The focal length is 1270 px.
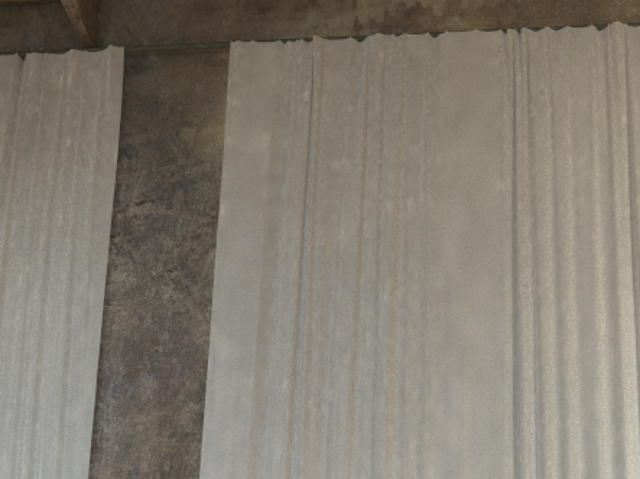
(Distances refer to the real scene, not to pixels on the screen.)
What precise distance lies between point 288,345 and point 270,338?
231 mm

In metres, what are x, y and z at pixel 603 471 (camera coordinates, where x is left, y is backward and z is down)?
(-2.21, -9.70, 1.77)

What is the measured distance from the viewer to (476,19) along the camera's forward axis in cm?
1227

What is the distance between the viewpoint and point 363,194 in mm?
11346

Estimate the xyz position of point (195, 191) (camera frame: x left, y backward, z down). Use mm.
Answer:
(1094, -11747, -402)

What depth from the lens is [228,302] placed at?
10.9m

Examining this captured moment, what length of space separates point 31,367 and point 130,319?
3.08 ft

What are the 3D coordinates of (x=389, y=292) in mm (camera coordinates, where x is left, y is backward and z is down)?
(-576, -10734, 432)

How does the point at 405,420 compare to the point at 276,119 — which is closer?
the point at 405,420

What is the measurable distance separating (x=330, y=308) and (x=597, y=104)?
9.74 ft

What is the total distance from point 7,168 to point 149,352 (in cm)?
225

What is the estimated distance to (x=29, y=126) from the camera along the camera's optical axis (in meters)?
12.2

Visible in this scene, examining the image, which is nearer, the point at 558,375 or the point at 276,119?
the point at 558,375

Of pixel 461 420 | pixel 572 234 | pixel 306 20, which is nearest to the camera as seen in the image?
pixel 461 420

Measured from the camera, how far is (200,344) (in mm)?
10972

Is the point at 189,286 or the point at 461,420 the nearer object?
the point at 461,420

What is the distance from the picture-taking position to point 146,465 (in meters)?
10.5

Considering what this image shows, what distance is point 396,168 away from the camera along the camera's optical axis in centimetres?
1135

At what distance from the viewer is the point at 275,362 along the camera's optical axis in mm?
10656

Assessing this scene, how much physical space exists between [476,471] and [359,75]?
3909 mm

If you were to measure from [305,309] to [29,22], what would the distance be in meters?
4.23

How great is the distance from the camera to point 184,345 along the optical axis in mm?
10981

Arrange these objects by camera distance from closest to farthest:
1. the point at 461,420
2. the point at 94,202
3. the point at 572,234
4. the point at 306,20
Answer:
1. the point at 461,420
2. the point at 572,234
3. the point at 94,202
4. the point at 306,20
